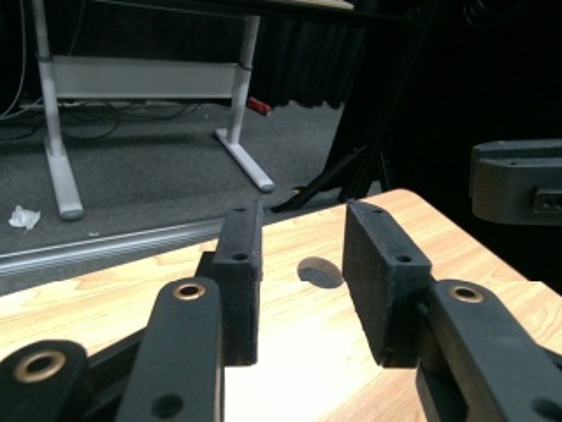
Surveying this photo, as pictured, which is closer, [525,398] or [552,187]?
[525,398]

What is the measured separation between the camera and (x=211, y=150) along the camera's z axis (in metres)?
1.765

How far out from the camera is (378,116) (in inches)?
53.91

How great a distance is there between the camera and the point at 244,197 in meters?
1.547

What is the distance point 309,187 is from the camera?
4.848ft

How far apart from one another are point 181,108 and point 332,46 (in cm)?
94.2

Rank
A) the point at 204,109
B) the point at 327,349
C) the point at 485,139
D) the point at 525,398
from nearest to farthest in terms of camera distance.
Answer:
the point at 525,398
the point at 327,349
the point at 485,139
the point at 204,109

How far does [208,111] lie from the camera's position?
6.785 ft

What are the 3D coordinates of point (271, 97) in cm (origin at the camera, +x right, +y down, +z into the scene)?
(-5.9, -66.5, 223.5)

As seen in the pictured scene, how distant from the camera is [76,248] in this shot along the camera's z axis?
111.0 cm

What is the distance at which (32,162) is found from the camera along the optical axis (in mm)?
1400

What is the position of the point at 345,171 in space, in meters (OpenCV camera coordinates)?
(0.250, -0.156, 1.514)

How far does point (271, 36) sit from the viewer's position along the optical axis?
199.0cm

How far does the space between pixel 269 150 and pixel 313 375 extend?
164.6 centimetres

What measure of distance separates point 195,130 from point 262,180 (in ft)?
1.657

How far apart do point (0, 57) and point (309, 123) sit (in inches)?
59.34

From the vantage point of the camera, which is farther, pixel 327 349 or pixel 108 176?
pixel 108 176

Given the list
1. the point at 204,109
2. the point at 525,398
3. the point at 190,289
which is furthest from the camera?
the point at 204,109

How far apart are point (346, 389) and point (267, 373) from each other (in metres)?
0.065

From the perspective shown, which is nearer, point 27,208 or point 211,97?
point 27,208

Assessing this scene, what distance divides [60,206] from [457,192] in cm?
128.8

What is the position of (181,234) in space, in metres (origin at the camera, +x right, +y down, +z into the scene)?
(-0.337, 0.080, 1.279)

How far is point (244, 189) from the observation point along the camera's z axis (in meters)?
1.590
